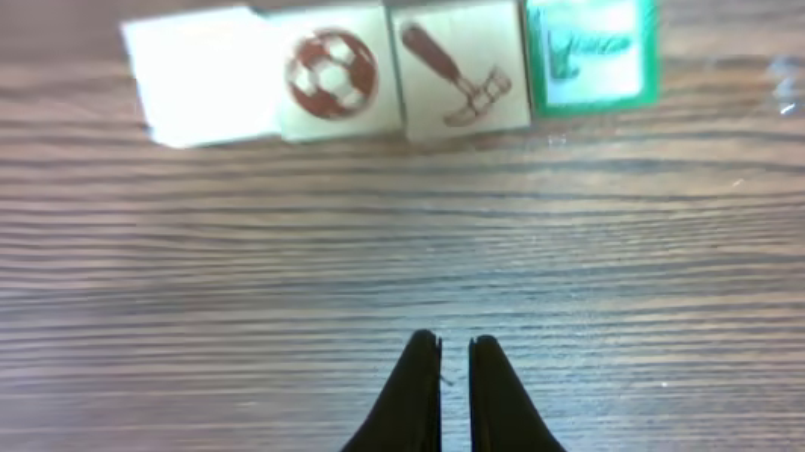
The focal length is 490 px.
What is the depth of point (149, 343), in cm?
16.5
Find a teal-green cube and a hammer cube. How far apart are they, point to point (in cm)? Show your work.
Teal-green cube: at (592, 43), depth ~ 11.4 cm
Hammer cube: at (463, 67), depth ~ 11.6 cm
Gap across the image ~ 3.0 cm
Depth gap = 11.6 - 11.4 = 0.2 cm
Total distance = sqrt(gap across the image**2 + depth gap**2) = sqrt(3.0**2 + 0.2**2) = 3.0 cm
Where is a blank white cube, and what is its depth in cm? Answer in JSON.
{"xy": [195, 77], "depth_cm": 11.7}
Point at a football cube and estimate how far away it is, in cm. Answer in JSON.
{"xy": [332, 77], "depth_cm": 11.6}
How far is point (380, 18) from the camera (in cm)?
11.4
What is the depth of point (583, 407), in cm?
16.8
